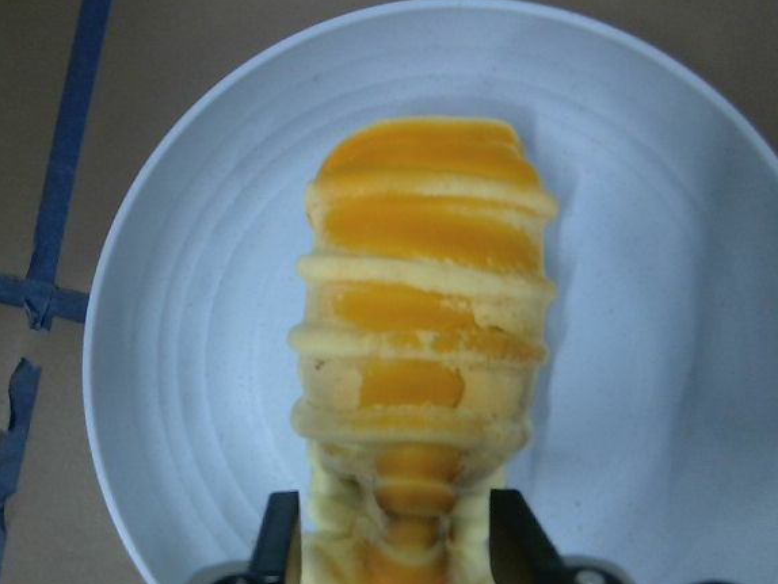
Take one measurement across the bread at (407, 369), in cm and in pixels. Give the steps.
Actual size ≈ 5.7 cm
Opposite edges: (299, 368), (534, 372)
Apparent size = sqrt((534 - 299)^2 + (372 - 368)^2) = 235 px
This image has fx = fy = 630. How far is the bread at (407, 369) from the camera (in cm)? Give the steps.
Distance from the camera = focal length * actual size / apparent size = 630 * 5.7 / 235 = 15.3 cm
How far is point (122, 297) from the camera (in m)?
0.182
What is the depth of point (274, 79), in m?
0.175
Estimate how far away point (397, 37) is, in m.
0.173
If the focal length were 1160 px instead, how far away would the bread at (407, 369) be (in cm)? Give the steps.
Distance from the camera = focal length * actual size / apparent size = 1160 * 5.7 / 235 = 28.1 cm
